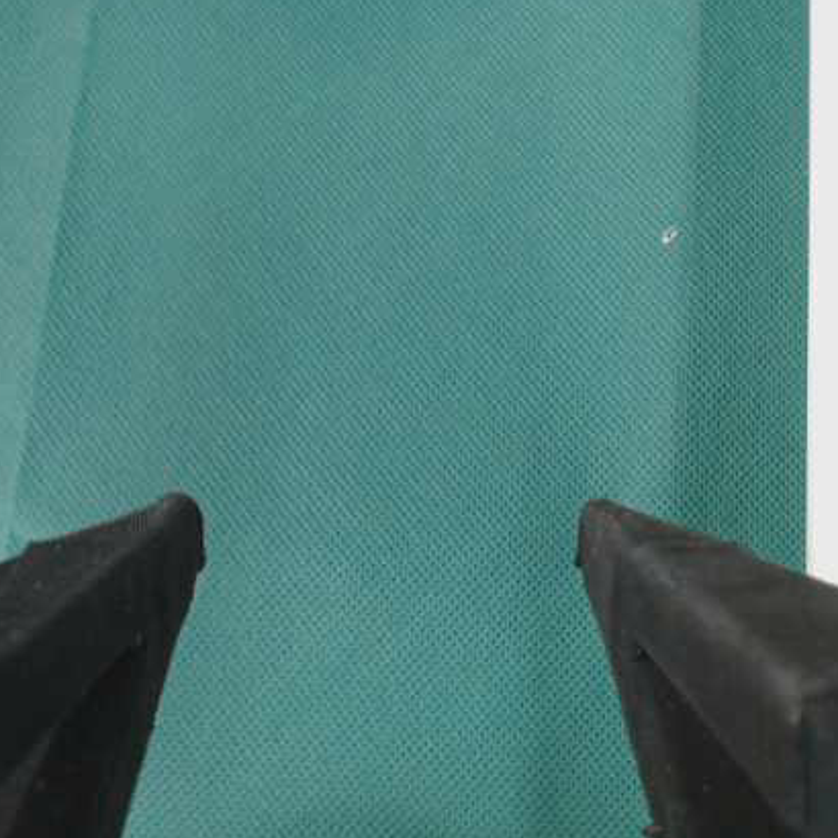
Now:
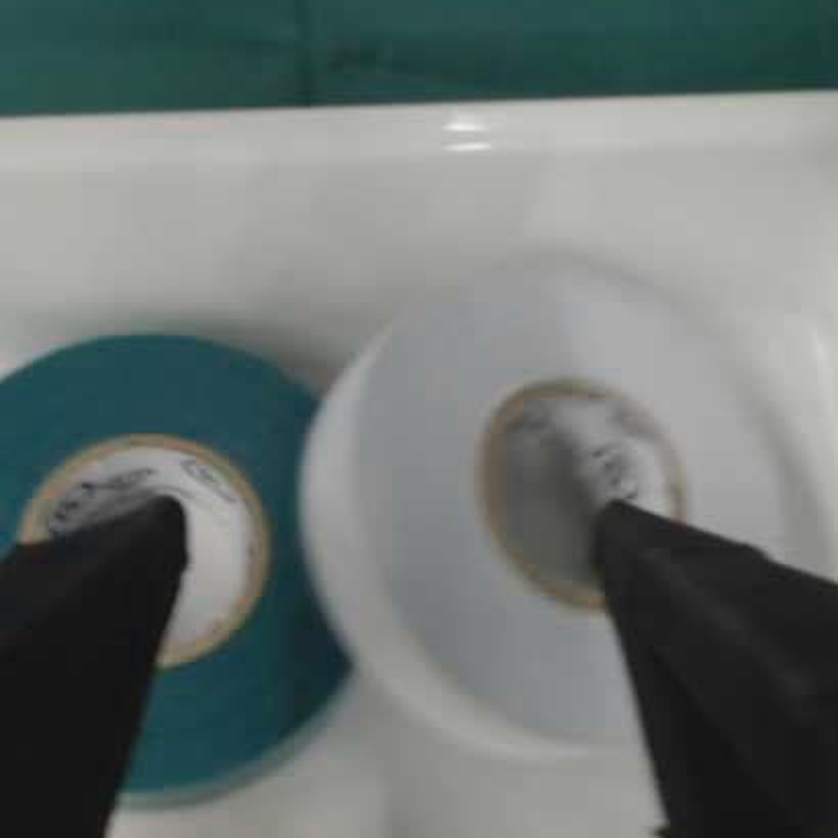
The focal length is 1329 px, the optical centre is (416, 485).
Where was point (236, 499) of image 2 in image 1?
out of view
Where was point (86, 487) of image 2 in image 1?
out of view
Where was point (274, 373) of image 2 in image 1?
out of view
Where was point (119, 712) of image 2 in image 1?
on the gripper
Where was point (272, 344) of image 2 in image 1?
out of view
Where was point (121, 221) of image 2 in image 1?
out of view
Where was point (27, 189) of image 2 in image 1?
out of view
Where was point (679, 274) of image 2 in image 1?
out of view
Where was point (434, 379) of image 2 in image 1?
out of view
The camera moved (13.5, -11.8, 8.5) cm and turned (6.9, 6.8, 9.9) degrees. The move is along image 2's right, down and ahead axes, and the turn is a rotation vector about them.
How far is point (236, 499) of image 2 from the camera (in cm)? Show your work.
In image 1: out of view, so can't triangulate
Estimated depth ~ 20.8 cm
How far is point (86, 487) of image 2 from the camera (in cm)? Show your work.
In image 1: out of view, so can't triangulate
Estimated depth ~ 20.7 cm
